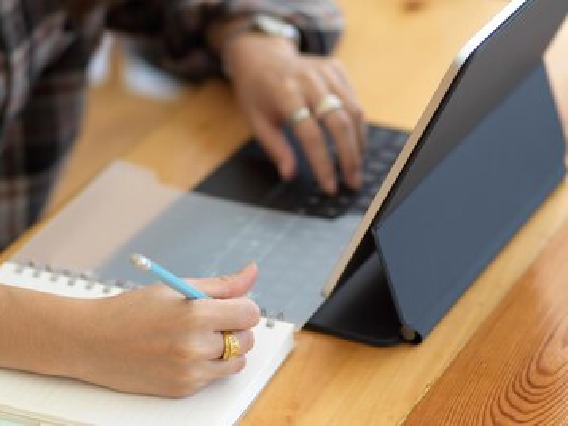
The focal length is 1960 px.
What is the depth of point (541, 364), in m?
1.133
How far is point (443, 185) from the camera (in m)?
1.189
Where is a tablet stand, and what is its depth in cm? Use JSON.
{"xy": [451, 221], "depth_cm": 119.6}
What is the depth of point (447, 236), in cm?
119.1
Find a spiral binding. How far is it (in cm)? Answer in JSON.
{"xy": [102, 283], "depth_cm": 119.9}
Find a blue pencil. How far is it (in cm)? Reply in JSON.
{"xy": [167, 277], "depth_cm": 109.0}
